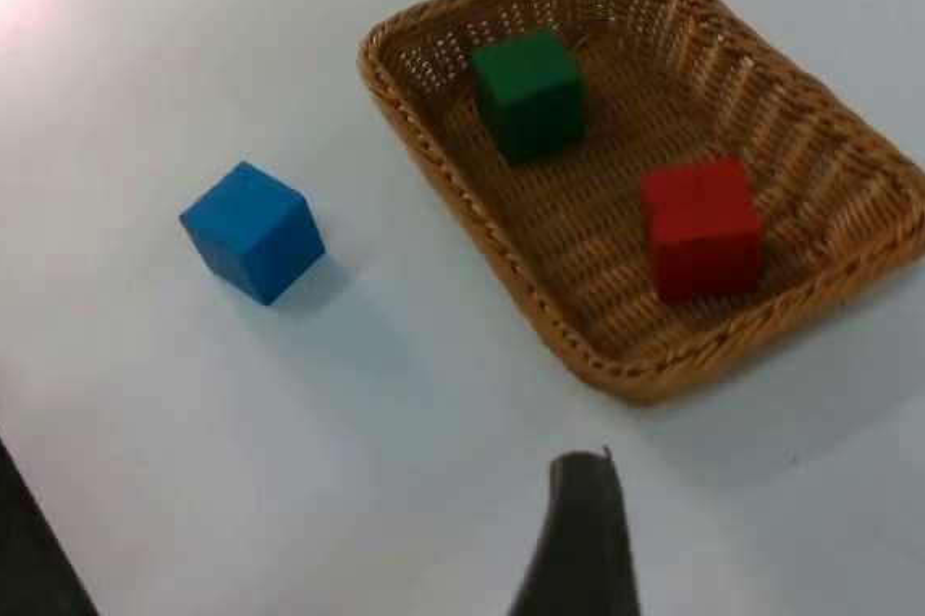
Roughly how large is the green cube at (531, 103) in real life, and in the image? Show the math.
Actual span ≈ 6.8 cm
Endpoints: (511, 38), (547, 152)
Apparent span = √((547 − 511)² + (152 − 38)²) = 120 px
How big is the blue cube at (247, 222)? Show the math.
Actual span ≈ 6.6 cm
Endpoints: (214, 186), (297, 277)
Apparent span = √((297 − 214)² + (277 − 186)²) = 123 px
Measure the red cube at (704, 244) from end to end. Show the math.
Actual span ≈ 6.6 cm
Endpoints: (695, 165), (711, 295)
Apparent span = √((711 − 695)² + (295 − 165)²) = 131 px
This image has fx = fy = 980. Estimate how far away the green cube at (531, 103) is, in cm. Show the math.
Depth = focal length × actual span ÷ apparent span = 980 × 6.8 ÷ 120 = 55.5 cm
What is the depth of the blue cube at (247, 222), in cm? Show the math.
Depth = focal length × actual span ÷ apparent span = 980 × 6.6 ÷ 123 = 52.6 cm
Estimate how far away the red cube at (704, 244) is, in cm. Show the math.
Depth = focal length × actual span ÷ apparent span = 980 × 6.6 ÷ 131 = 49.4 cm
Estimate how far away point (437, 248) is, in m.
0.557
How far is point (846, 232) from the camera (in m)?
0.498
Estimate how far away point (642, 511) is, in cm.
44.9
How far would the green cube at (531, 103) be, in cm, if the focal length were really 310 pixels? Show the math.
Depth = focal length × actual span ÷ apparent span = 310 × 6.8 ÷ 120 = 17.6 cm
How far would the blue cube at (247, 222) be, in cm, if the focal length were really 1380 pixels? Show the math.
Depth = focal length × actual span ÷ apparent span = 1380 × 6.6 ÷ 123 = 74.0 cm
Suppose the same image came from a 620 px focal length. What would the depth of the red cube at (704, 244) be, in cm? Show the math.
Depth = focal length × actual span ÷ apparent span = 620 × 6.6 ÷ 131 = 31.2 cm
